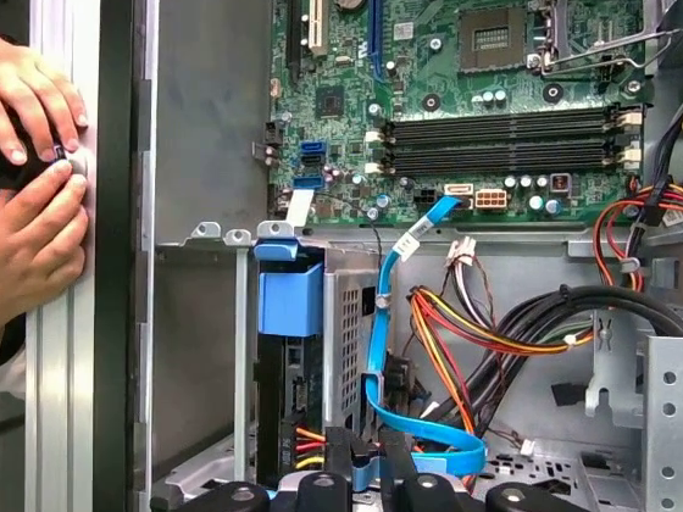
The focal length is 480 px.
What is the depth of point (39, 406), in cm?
46.0
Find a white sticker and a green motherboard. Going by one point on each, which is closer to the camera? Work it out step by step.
White sticker: at (303, 198), depth ≈ 29.1 cm
Green motherboard: at (422, 103), depth ≈ 32.4 cm
Compare the depths: 29.1 < 32.4
Closer to the camera: white sticker
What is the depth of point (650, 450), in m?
0.154
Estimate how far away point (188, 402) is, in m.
0.271
